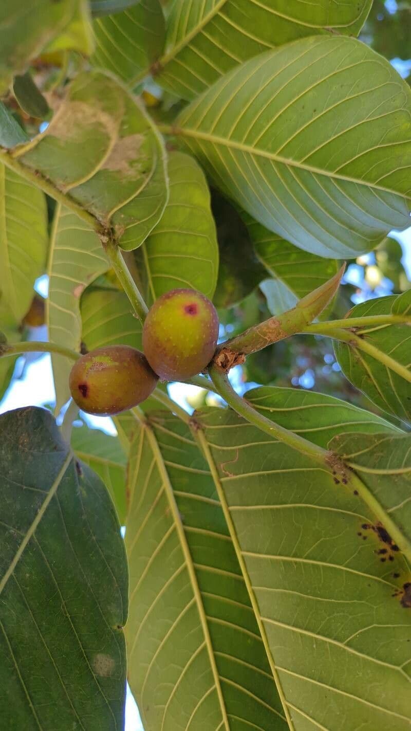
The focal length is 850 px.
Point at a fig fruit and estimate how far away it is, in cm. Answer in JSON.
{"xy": [180, 334], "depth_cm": 18.0}
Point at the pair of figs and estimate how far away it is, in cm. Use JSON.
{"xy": [161, 357], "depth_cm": 18.3}
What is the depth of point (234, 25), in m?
0.251
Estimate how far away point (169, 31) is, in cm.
27.1
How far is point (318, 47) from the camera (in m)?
0.225
